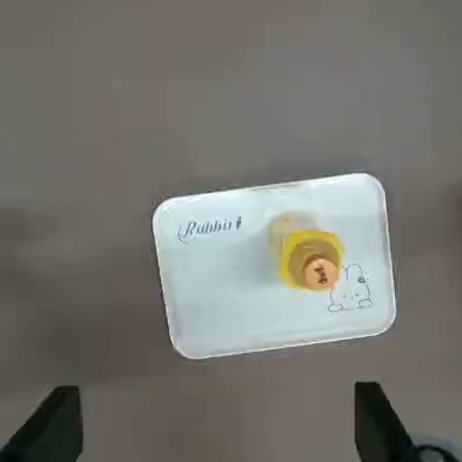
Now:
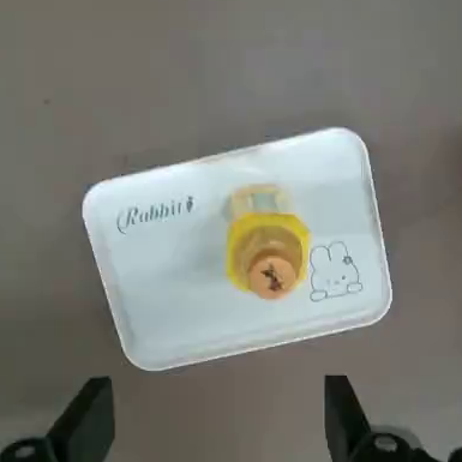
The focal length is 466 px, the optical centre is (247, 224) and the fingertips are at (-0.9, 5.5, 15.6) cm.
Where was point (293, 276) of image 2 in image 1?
[336, 275]
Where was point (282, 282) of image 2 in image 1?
[328, 279]
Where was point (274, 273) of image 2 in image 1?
[324, 271]
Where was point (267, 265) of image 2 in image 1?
[318, 265]
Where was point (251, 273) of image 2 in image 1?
[305, 270]
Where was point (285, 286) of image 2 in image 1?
[329, 282]
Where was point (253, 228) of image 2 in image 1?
[304, 239]
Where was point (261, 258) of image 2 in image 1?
[312, 260]
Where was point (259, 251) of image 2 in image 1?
[311, 255]
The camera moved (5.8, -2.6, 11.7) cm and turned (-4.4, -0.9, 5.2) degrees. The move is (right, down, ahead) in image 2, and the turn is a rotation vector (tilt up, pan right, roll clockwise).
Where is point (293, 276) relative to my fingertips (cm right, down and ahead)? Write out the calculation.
Same point in image 1: (336, 275)
Lens distortion: small
Without the rotation = (336, 275) rotated by (4.4, 0.9, -5.2) degrees = (346, 231)
Disparity in x = 346 - 293 = 53 px
Pixels from centre = 346 - 247 = 99 px
Depth = (focal length × move right - pixels from centre × move ahead) / disparity = (466 × 5.8 - 99 × 11.7) / 53 = (2702.8 - 1158.3) / 53 = 1544.5 / 53 = 29.1 cm
Right of the camera = (x - centre x) × depth / focal length = (293 - 247) × 29.1 / 466 = 2.9 cm
Down from the camera = (y - centre y) × depth / focal length = (276 - 224) × 29.1 / 466 = 3.2 cm
Offset = (right, down, depth) - fingertips = (2.9, 3.2, 29.1) - (-0.9, 5.5, 15.6) = (3.8, -2.3, 13.5) cm
Between the fingers? no
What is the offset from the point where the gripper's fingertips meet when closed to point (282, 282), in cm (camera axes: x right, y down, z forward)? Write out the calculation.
Same point in image 1: (328, 279)
Lens distortion: small
Without the rotation = (328, 279) rotated by (4.4, 0.9, -5.2) degrees = (338, 235)
Disparity in x = 338 - 282 = 56 px
Pixels from centre = 338 - 247 = 91 px
Depth = (focal length × move right - pixels from centre × move ahead) / disparity = (466 × 5.8 - 91 × 11.7) / 56 = (2702.8 - 1064.7) / 56 = 1638.1 / 56 = 29.3 cm
Right of the camera = (x - centre x) × depth / focal length = (282 - 247) × 29.3 / 466 = 2.2 cm
Down from the camera = (y - centre y) × depth / focal length = (282 - 224) × 29.3 / 466 = 3.6 cm
Offset = (right, down, depth) - fingertips = (2.2, 3.6, 29.3) - (-0.9, 5.5, 15.6) = (3.1, -1.9, 13.7) cm
Between the fingers? no
